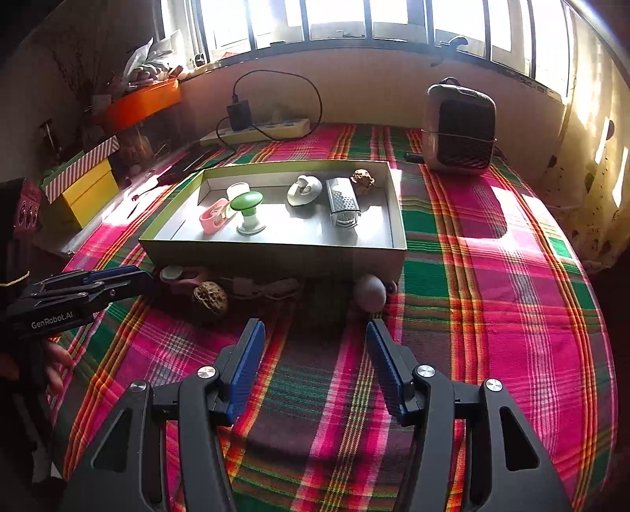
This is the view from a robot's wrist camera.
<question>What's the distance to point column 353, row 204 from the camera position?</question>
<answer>Point column 353, row 204 sits about 21.4 centimetres away.</answer>
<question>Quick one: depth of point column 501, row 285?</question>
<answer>Around 16.4 centimetres.</answer>
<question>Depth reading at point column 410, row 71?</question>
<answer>Approximately 37.1 centimetres.</answer>
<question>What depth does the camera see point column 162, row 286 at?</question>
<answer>The depth is 20.0 centimetres.</answer>
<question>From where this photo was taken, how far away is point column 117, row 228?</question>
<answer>Close to 29.8 centimetres.</answer>
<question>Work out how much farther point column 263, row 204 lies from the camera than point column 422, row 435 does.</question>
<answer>About 22.2 centimetres.</answer>
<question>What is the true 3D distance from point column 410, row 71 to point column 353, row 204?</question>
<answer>It comes to 43.5 centimetres.</answer>
